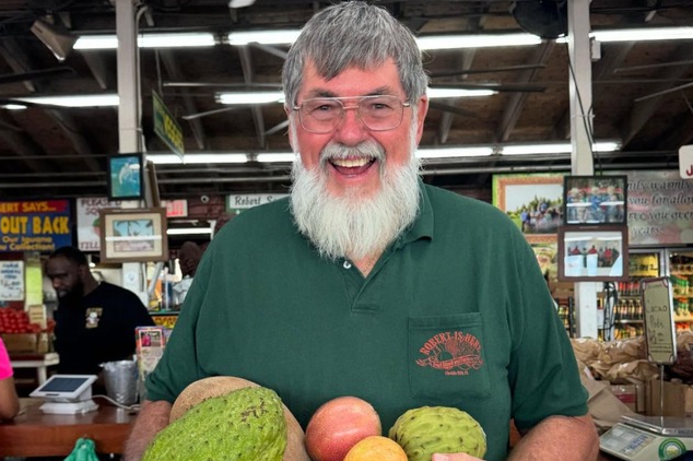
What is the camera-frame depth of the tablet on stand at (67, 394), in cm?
426.2
